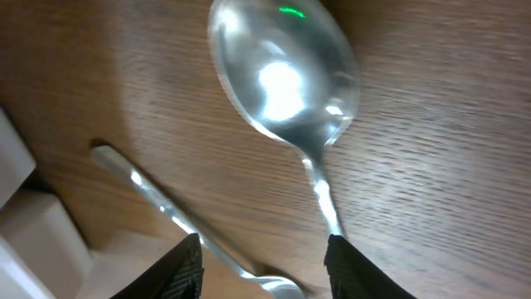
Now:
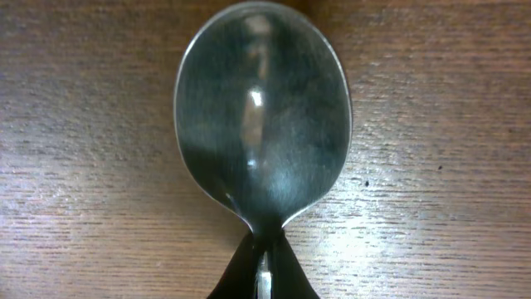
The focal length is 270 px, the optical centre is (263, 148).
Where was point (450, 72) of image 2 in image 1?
out of view
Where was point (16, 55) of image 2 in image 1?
out of view
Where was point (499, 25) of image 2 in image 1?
out of view
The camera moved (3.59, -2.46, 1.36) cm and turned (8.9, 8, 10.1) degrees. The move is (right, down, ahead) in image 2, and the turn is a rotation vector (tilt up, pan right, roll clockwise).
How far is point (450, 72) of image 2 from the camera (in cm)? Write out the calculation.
In image 1: out of view, so can't triangulate
Depth ≈ 6.6 cm
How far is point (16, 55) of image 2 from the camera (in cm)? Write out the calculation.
In image 1: out of view, so can't triangulate
Depth ≈ 6.7 cm
